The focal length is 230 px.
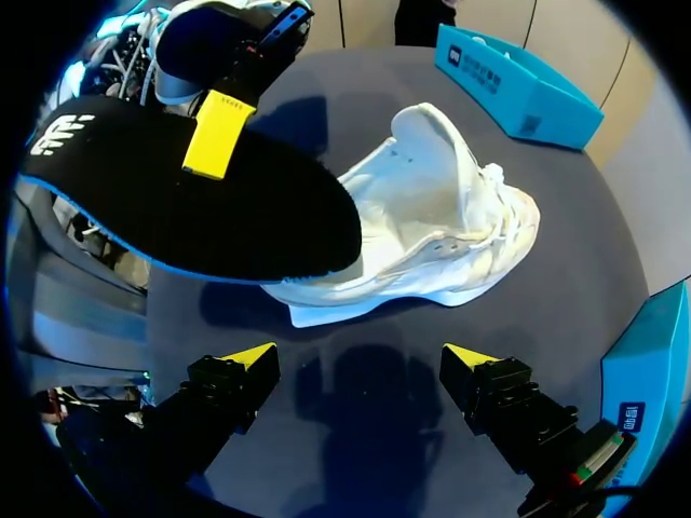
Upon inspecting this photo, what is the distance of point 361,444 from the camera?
16.9cm

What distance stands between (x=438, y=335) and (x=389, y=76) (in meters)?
0.538

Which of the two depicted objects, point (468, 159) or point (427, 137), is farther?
point (427, 137)

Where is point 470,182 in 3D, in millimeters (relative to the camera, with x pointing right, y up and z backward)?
(45, 34, -82)

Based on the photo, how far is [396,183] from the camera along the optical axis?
160mm

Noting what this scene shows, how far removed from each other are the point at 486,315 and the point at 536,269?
99 mm

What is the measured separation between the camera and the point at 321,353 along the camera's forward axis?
0.663 feet

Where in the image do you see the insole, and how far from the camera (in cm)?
(195, 210), 7.1 cm

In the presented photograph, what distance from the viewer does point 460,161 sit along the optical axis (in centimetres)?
7.7

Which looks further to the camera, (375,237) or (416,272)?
(375,237)

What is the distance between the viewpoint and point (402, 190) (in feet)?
0.534

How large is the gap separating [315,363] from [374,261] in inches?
4.35

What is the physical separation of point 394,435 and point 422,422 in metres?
0.030

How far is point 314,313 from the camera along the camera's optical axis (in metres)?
0.199

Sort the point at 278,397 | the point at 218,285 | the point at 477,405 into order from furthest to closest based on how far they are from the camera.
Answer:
the point at 218,285 > the point at 278,397 > the point at 477,405

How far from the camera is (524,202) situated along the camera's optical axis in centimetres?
17.8

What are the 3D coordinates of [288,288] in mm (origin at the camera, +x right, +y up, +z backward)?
(-44, -14, -134)

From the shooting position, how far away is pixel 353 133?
305 millimetres
